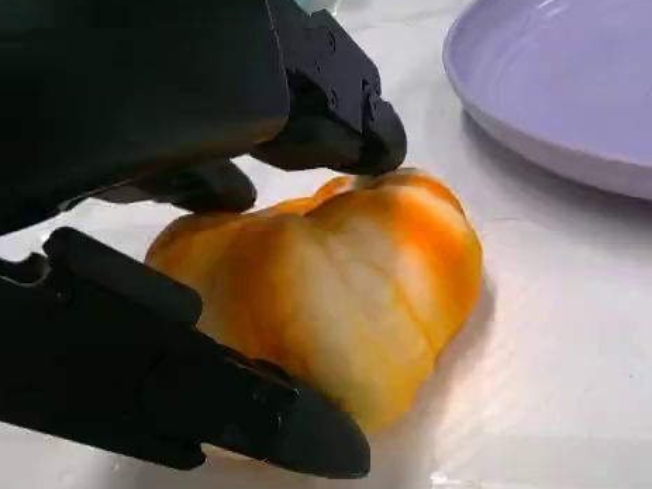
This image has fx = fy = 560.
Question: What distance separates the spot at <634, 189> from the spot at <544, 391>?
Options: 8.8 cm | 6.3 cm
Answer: 6.3 cm

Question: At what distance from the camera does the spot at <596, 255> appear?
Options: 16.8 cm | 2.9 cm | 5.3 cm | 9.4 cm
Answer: 16.8 cm

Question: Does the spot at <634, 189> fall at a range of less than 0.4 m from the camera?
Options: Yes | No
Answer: Yes

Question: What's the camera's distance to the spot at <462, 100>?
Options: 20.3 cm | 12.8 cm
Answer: 20.3 cm

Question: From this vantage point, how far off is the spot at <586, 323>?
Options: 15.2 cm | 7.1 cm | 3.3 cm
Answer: 15.2 cm

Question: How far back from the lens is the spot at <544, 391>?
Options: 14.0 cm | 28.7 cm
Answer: 14.0 cm

